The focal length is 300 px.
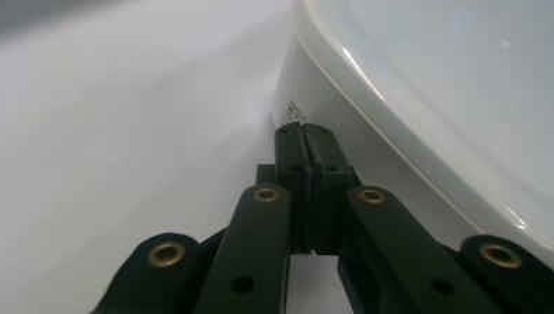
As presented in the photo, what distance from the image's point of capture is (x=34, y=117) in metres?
0.118

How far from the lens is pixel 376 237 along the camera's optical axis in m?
0.063

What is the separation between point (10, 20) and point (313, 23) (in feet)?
0.444

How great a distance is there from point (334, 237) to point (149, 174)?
2.95 inches

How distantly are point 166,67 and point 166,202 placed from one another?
2.61 inches

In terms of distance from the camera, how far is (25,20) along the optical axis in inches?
5.37

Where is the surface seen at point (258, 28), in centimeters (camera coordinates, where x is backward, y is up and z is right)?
(-17.0, 7.2, -1.0)

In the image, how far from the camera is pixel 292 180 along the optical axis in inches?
3.41

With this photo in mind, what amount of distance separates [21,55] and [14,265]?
0.088 m

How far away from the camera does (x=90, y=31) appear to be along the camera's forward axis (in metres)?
0.142

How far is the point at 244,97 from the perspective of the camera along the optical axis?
5.75 inches

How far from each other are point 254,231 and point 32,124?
0.351ft

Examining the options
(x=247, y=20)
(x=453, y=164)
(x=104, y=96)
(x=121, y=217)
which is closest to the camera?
(x=453, y=164)

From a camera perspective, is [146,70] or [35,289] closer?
[35,289]

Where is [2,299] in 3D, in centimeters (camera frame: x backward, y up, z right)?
(-9.0, -4.2, -8.2)

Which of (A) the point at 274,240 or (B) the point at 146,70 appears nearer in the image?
(A) the point at 274,240

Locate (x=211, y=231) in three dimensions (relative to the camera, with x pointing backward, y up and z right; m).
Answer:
(-0.114, -0.028, -0.025)

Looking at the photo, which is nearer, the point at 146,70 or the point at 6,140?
the point at 6,140

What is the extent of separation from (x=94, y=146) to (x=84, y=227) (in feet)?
0.105

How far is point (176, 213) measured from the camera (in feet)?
0.373

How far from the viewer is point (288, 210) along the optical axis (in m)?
0.072

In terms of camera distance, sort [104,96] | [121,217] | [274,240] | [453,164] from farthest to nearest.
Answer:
[104,96]
[121,217]
[453,164]
[274,240]

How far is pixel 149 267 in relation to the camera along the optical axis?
0.058 metres
